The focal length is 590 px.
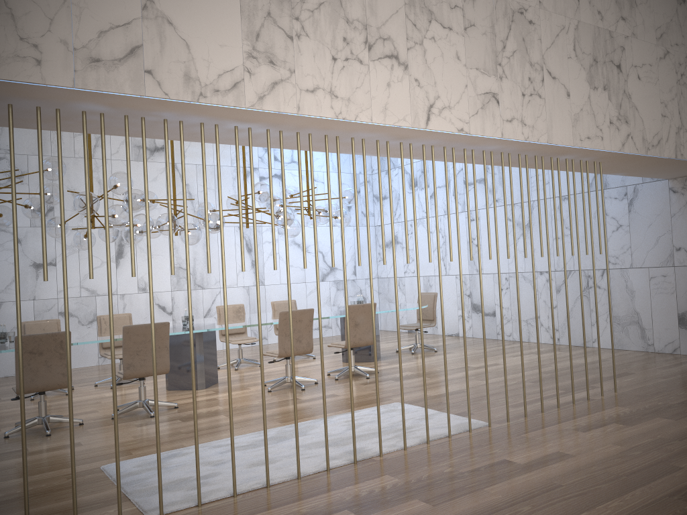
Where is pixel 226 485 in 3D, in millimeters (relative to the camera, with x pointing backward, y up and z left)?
(-4042, -1552, 795)

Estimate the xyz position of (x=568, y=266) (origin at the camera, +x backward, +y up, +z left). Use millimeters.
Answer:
(-9900, -151, -3745)

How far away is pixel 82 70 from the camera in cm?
324

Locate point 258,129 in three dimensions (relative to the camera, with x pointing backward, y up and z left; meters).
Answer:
(-4.33, 0.93, 0.62)

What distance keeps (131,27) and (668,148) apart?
19.0 ft

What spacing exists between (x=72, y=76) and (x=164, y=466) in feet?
9.52

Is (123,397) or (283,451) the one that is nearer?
(283,451)

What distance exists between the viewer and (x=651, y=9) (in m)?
6.56

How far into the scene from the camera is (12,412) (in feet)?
22.9

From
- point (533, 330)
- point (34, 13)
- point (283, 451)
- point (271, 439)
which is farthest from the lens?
point (533, 330)

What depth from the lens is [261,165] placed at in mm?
12706

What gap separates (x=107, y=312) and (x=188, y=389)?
12.7 feet

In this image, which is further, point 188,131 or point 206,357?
point 206,357

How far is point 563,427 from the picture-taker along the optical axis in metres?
5.08

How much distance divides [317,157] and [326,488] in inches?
405

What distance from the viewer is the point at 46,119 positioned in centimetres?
379

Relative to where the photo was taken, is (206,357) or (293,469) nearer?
(293,469)

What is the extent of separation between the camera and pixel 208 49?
3.65 m

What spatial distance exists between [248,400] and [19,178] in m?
6.26

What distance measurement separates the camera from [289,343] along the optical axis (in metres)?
7.39

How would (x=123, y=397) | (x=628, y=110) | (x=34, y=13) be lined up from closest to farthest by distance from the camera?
(x=34, y=13)
(x=628, y=110)
(x=123, y=397)

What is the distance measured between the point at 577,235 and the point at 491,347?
459 centimetres

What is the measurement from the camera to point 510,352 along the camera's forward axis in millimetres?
9539
